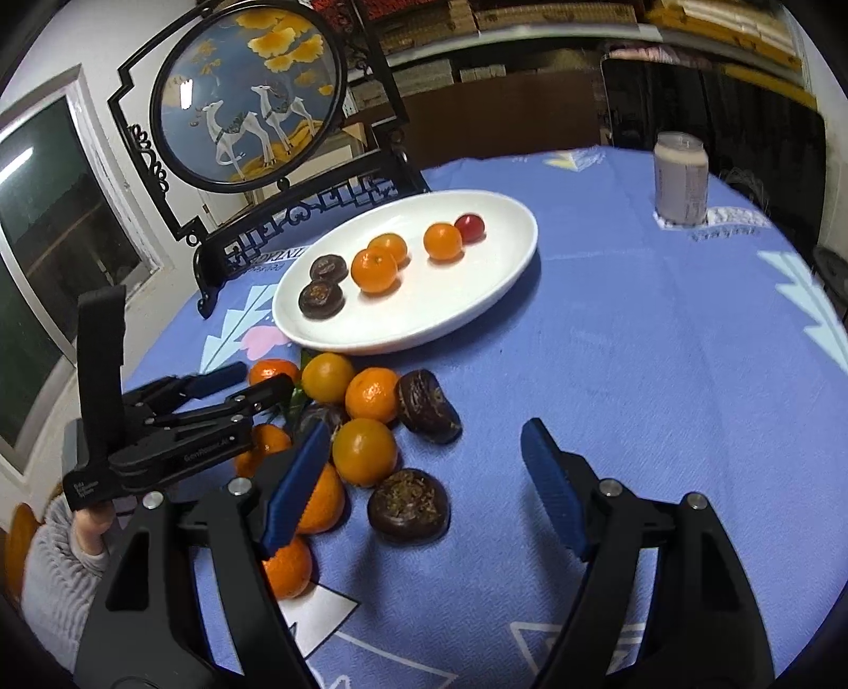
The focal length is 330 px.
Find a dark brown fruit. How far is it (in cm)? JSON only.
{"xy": [425, 410], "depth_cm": 16.3}
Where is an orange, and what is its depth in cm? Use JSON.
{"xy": [363, 445], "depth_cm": 15.7}
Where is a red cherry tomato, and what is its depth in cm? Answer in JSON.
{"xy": [472, 228], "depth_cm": 29.9}
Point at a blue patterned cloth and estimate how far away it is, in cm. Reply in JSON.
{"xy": [687, 360], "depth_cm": 15.7}
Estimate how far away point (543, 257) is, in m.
0.28
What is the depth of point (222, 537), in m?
0.05
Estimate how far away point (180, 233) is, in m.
0.39
